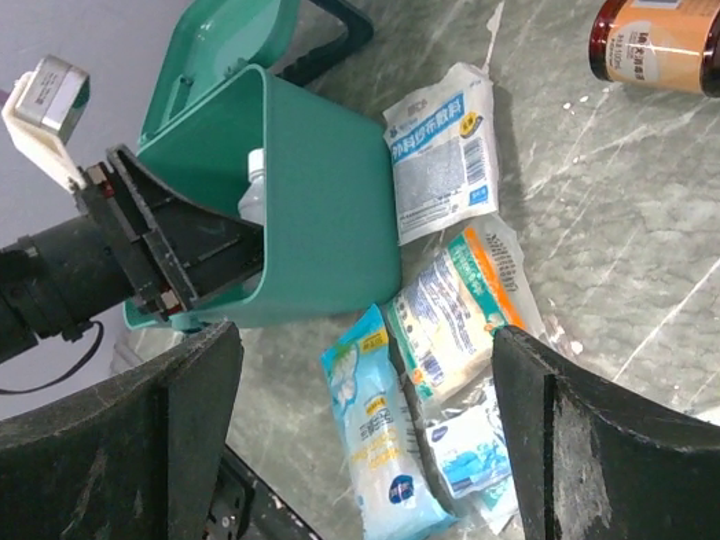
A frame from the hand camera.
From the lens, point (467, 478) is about 32.3 cm away.
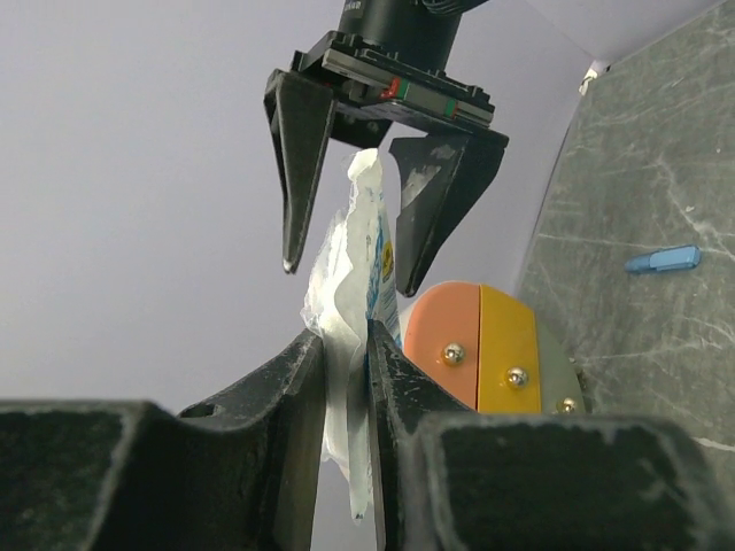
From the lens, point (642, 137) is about 64.0 cm away.
